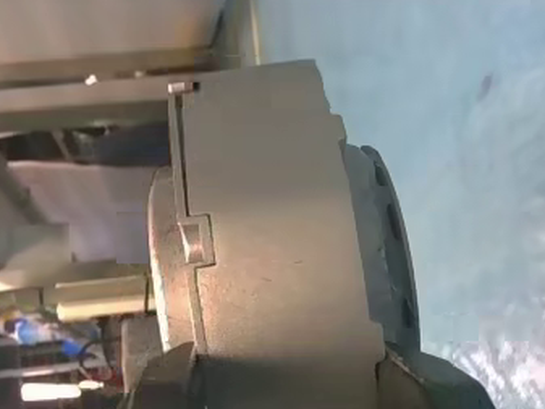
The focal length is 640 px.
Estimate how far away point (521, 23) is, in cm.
22.3
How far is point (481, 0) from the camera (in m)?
0.248
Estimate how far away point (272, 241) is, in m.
0.094
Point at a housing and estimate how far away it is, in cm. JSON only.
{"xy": [269, 290], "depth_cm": 9.2}
